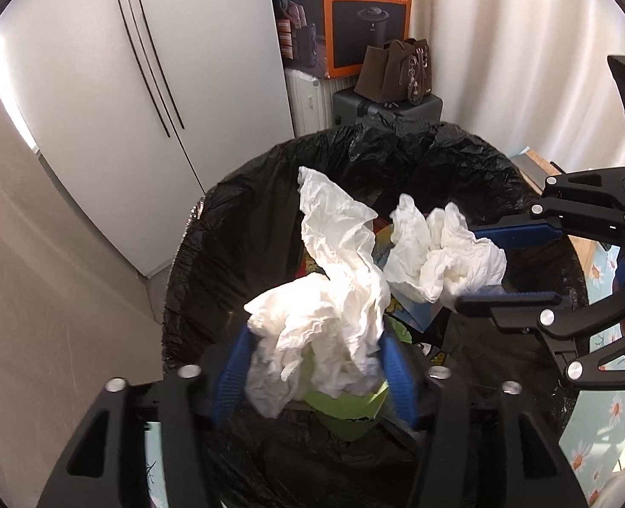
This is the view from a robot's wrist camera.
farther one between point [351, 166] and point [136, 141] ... point [136, 141]
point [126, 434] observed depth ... 4.5 centimetres
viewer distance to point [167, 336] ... 10.3 centimetres
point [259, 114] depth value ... 99.8 centimetres
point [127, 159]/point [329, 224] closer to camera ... point [329, 224]
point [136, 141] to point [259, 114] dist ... 52.3 centimetres
